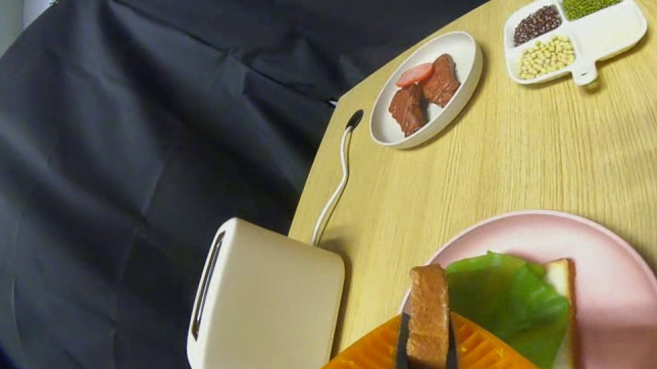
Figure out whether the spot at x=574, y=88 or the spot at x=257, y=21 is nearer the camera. The spot at x=574, y=88 is closer to the camera.
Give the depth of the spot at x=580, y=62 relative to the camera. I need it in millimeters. The camera is 206 millimetres from the spot at x=580, y=62.
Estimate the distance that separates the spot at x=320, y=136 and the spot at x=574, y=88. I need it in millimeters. Approximately 914 millimetres.
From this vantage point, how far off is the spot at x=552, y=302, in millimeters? 144 millimetres, roughly.
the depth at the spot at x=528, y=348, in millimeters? Depth: 138 millimetres.
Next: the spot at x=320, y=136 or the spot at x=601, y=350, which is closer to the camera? Looks like the spot at x=601, y=350.
